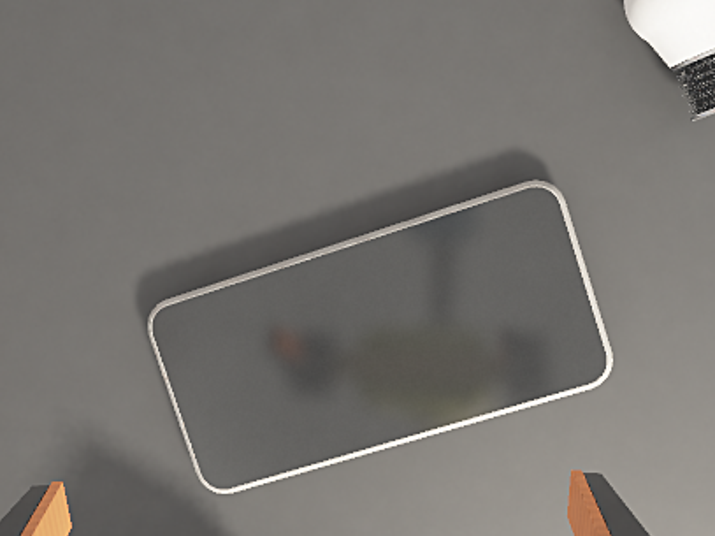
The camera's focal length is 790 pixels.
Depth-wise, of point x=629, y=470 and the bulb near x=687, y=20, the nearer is the bulb near x=687, y=20.
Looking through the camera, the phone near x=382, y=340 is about 10.0 in away.
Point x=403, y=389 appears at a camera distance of 10.0 in.
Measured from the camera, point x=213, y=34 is 10.3 in away.
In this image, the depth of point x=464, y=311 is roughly 9.9 in.
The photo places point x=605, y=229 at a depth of 9.9 in.
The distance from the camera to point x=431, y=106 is 10.0 in.
